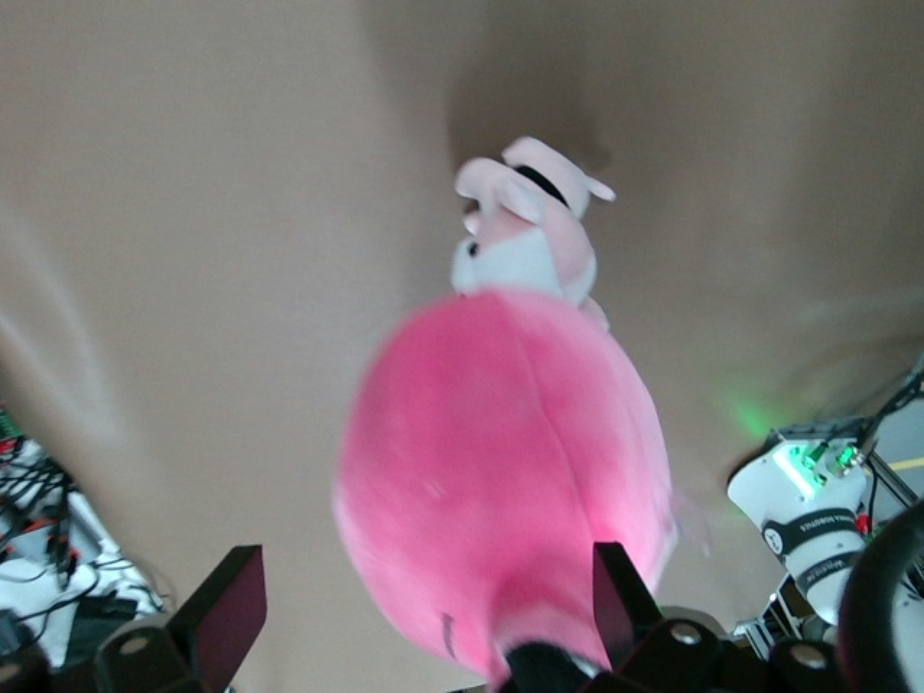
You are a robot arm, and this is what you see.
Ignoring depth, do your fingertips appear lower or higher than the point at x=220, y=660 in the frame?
Higher.
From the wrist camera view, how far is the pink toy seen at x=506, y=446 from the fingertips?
Approximately 0.058 meters.
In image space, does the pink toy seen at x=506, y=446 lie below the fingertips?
No.
